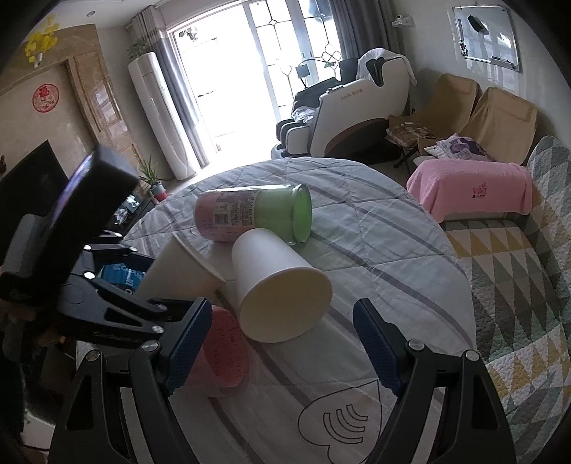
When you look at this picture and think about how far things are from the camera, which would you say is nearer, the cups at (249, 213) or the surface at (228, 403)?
surface at (228, 403)
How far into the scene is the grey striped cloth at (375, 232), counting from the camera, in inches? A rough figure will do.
9
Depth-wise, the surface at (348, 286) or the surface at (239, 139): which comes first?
surface at (348, 286)
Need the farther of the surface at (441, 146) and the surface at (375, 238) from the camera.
surface at (441, 146)
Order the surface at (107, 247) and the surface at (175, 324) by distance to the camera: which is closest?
surface at (175, 324)
